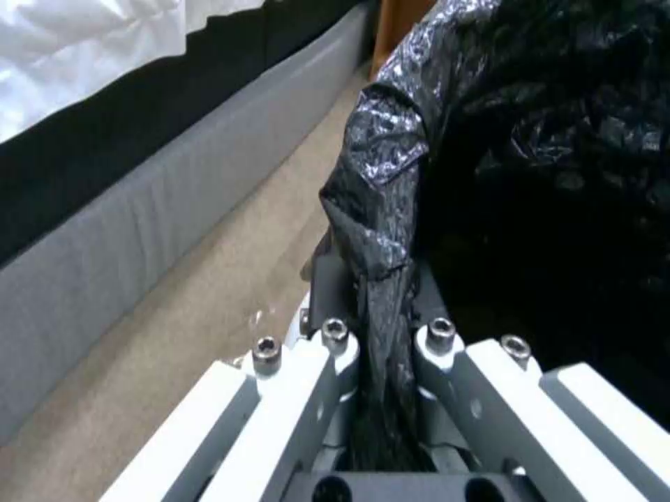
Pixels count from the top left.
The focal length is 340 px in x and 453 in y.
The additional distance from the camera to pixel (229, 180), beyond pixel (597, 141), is 20.8 inches.
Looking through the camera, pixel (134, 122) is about 17.8 inches away.
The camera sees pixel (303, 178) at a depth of 34.1 inches.
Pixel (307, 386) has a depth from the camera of 3.0 inches.
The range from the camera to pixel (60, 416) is 17.6 inches.
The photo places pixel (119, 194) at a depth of 18.1 inches.
